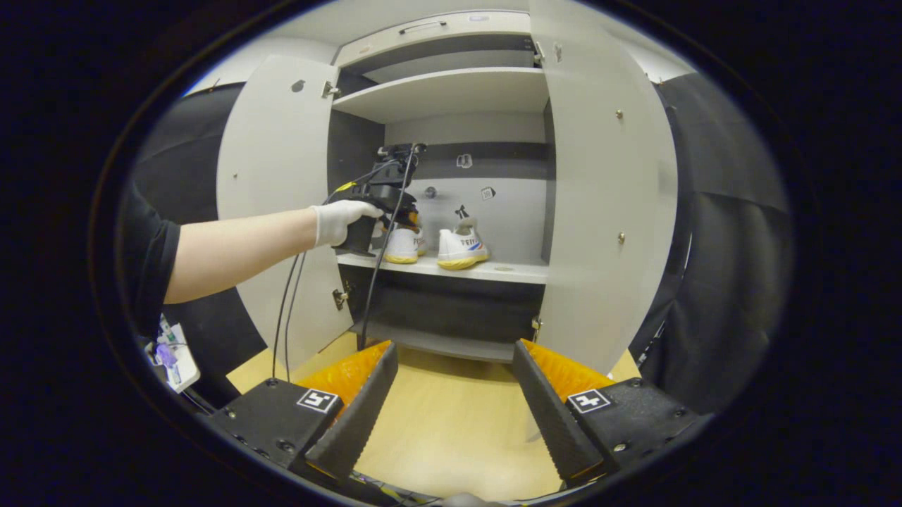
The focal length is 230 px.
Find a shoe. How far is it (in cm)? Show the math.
Position in the image: (461, 248)
Edges: (438, 253), (478, 237)
Size in the image = sqrt((478 - 438)**2 + (253 - 237)**2) = 43 px
Real size ~ 8.4 cm
Distance = focal length * real size / size in the image = 230 * 8.4 / 43 = 44.9 cm
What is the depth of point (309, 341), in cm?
38.8
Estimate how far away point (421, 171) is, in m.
0.627
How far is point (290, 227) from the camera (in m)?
0.217
